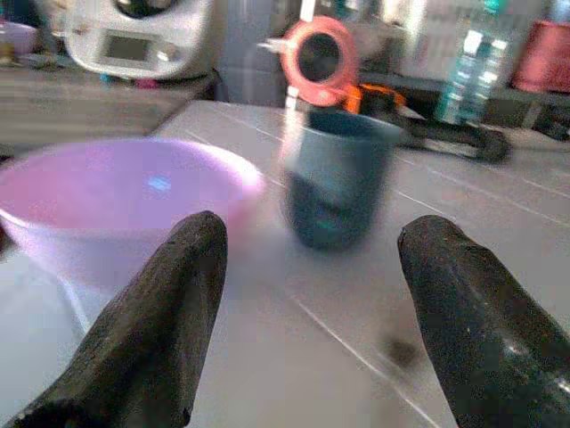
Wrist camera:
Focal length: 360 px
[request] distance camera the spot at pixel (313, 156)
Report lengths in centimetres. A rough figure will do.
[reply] From where the picture was taken, the spot at pixel (313, 156) is about 23 cm away.
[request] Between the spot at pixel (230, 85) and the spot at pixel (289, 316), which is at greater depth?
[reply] Between the spot at pixel (230, 85) and the spot at pixel (289, 316), the object deeper in the scene is the spot at pixel (230, 85).
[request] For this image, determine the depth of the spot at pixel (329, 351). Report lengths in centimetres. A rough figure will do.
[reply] The depth at the spot at pixel (329, 351) is 19 cm.
